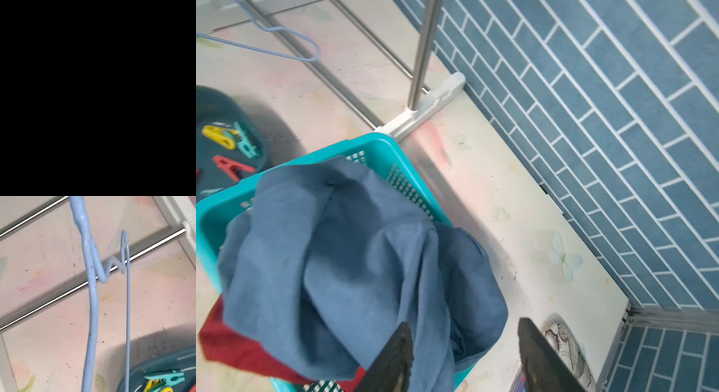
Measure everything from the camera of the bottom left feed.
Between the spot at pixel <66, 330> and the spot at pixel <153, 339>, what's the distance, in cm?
My estimate is 14.0 centimeters.

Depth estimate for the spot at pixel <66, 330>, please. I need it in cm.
It's about 41.1 centimeters away.

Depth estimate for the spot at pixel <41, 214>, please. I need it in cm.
Its depth is about 50.2 centimeters.

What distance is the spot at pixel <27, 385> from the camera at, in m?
0.390 meters, roughly.

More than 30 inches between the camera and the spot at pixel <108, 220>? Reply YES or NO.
NO

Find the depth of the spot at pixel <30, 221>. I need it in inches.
I'd estimate 20.0 inches.

